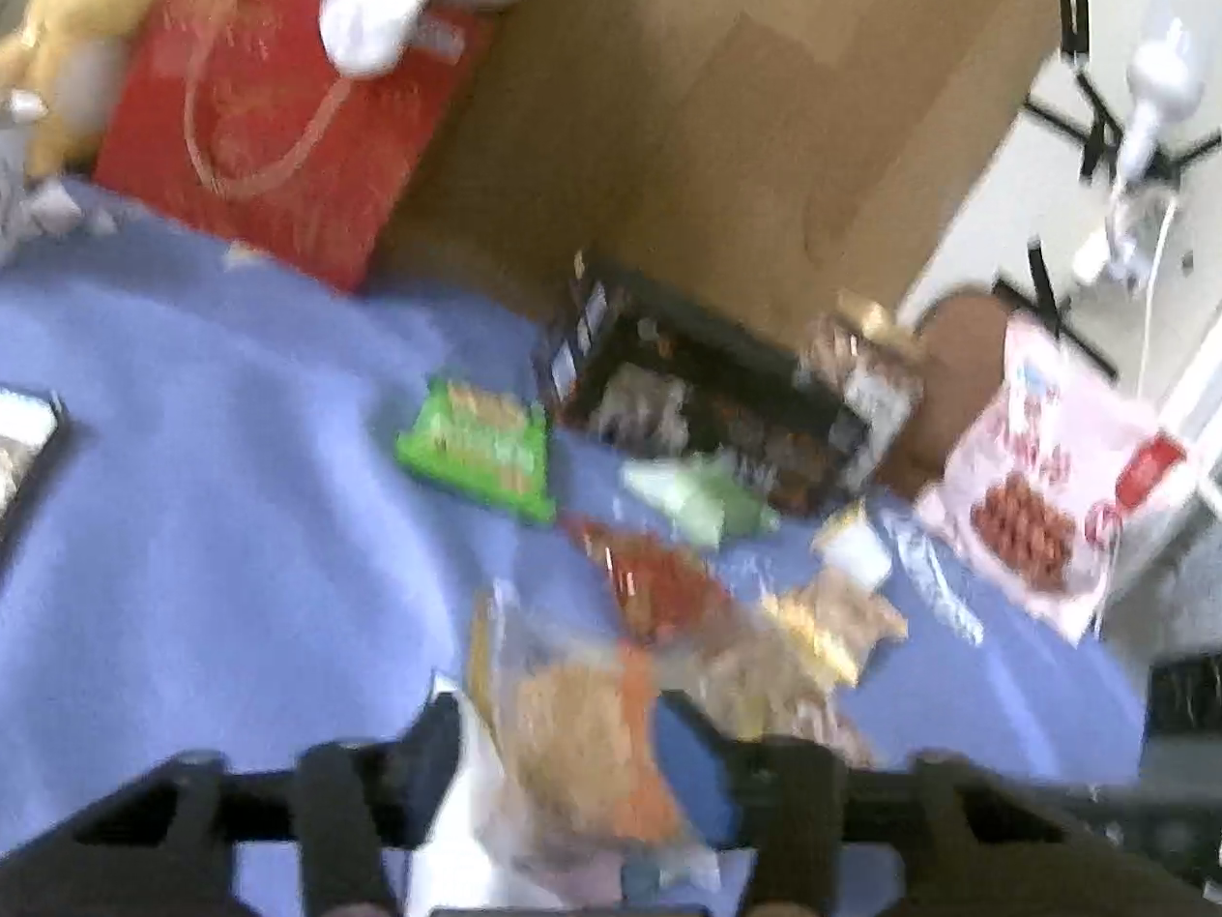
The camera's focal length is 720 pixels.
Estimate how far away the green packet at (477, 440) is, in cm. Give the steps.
Actual size ≈ 6.4 cm
Edge pixels: (416, 416), (548, 469)
Apparent size = √((548 − 416)² + (469 − 416)²) = 142 px
Depth = focal length × actual size ÷ apparent size = 720 × 6.4 ÷ 142 = 32.5 cm
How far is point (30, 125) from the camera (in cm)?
22.9
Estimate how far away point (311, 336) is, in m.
0.346
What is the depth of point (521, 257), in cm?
53.7
